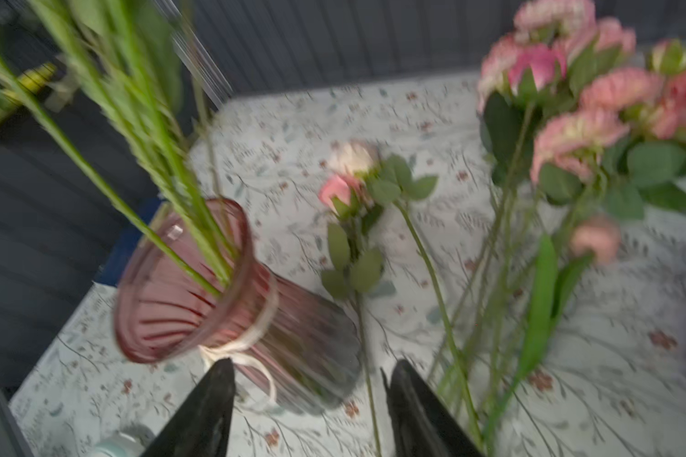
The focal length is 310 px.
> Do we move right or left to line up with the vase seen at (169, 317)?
left
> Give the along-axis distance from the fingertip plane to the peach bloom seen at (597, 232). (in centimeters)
15.8
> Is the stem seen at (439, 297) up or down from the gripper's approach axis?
down
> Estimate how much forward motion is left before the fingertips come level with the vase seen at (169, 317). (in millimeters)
89
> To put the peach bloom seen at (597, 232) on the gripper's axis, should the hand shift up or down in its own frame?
down
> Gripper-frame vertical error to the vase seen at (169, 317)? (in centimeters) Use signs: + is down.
6.8
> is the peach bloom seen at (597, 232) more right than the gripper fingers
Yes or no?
yes
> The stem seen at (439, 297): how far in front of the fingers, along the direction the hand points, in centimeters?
16.6
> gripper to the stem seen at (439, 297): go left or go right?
right
